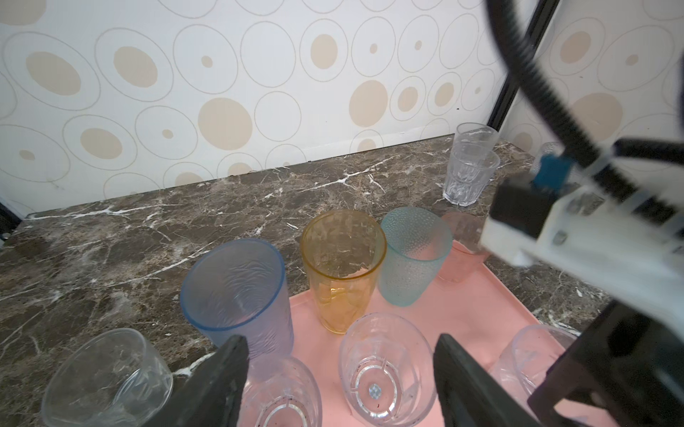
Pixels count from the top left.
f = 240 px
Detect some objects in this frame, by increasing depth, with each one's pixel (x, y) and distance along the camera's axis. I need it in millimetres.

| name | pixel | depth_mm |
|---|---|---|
| blue plastic cup | [239, 286] | 243 |
| clear plastic cup | [385, 369] | 280 |
| pink tray | [479, 311] | 327 |
| clear plastic cup | [471, 167] | 430 |
| clear plastic cup | [483, 135] | 525 |

